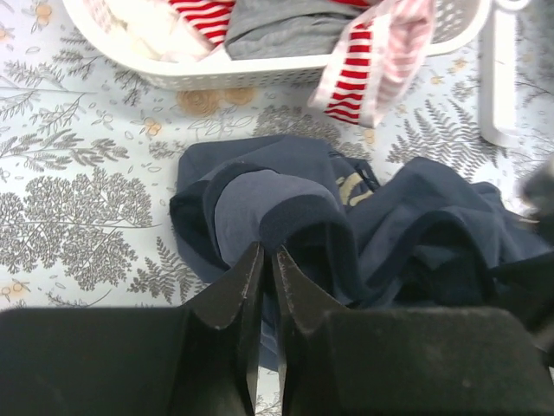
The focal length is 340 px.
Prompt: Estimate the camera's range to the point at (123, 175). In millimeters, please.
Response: Roughly 308 mm.

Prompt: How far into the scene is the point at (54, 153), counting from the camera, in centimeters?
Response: Roughly 29.8 cm.

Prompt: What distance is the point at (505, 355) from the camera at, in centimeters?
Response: Roughly 3.1 cm.

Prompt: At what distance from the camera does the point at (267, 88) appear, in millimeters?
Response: Roughly 342 mm.

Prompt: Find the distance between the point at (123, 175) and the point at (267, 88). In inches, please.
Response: Roughly 6.4 in.

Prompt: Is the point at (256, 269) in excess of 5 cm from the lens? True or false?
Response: True.

